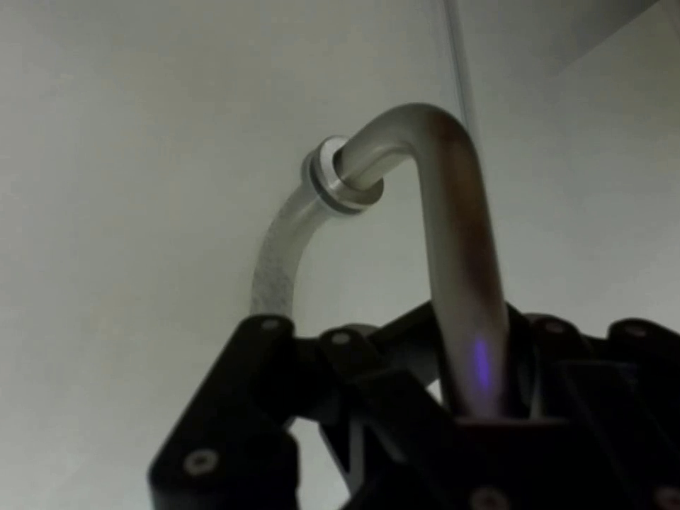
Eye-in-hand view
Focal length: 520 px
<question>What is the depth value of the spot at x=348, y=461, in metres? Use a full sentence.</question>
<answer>The spot at x=348, y=461 lies at roughly 0.117 metres from the camera.</answer>
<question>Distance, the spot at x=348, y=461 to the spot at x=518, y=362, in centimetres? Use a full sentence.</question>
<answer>The 3D distance between the spot at x=348, y=461 and the spot at x=518, y=362 comes to 4.8 centimetres.</answer>
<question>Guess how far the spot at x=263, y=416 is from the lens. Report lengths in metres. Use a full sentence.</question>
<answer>In camera coordinates, the spot at x=263, y=416 has a depth of 0.096 metres.</answer>
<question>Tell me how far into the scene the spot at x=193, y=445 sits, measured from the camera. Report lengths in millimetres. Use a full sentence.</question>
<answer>Along the camera's viewing axis, the spot at x=193, y=445 is 89 millimetres out.</answer>
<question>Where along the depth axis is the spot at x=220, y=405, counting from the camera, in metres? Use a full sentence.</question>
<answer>The spot at x=220, y=405 is at a depth of 0.100 metres.</answer>
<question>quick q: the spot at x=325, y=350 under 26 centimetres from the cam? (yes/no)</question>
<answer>Yes</answer>
